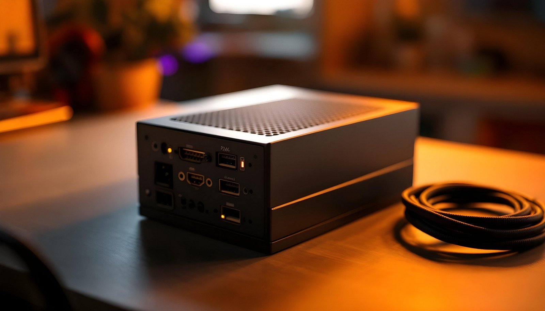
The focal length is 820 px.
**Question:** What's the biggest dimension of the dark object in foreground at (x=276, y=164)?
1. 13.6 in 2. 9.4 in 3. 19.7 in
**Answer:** 2.

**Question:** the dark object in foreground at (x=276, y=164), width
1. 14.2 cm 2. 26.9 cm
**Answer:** 1.

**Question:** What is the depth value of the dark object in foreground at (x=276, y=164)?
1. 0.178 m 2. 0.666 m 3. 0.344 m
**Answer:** 2.

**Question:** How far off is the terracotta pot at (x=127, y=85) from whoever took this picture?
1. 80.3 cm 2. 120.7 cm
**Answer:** 2.

